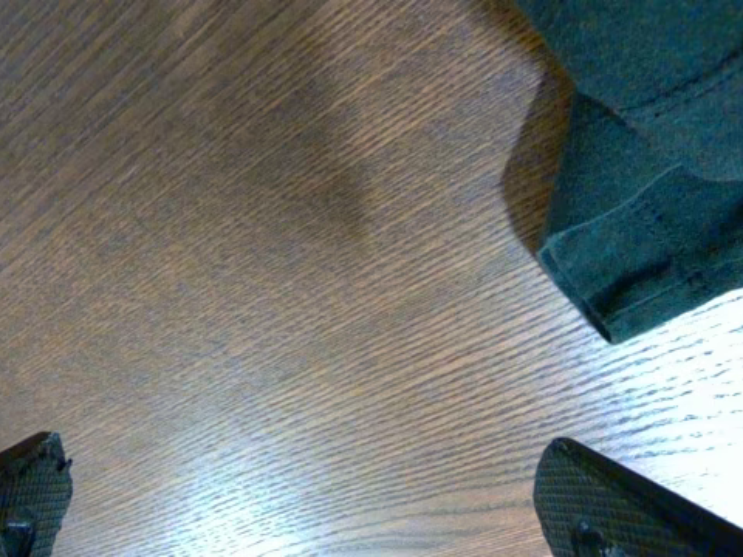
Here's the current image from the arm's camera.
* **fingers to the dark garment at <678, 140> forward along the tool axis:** 1 inch
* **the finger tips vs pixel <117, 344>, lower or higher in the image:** lower
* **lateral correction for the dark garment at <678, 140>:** right 3 inches
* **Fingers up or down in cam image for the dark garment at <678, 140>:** up
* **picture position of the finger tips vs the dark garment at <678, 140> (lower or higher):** lower
